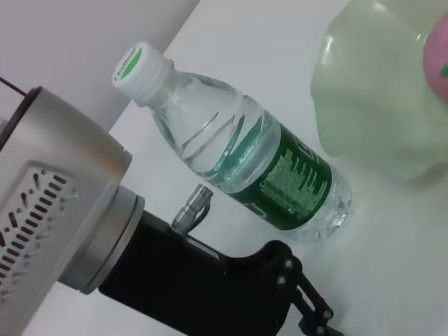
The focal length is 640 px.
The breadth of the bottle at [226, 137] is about 2.3 inches.
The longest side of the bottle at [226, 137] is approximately 7.0 inches.
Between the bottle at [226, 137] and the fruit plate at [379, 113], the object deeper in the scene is the fruit plate.
